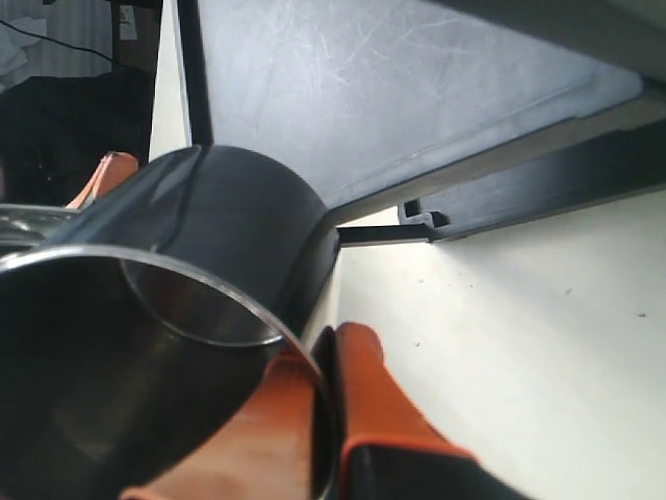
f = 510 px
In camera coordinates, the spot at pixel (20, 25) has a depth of 2.02m.
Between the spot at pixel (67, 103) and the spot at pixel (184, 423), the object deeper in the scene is the spot at pixel (67, 103).
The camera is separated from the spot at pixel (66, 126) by 1.10m.
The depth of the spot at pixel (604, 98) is 0.11m.
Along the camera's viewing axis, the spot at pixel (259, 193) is 0.12m out.
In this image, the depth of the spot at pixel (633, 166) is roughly 0.26m.
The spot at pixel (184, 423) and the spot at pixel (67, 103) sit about 1.15m from each other.
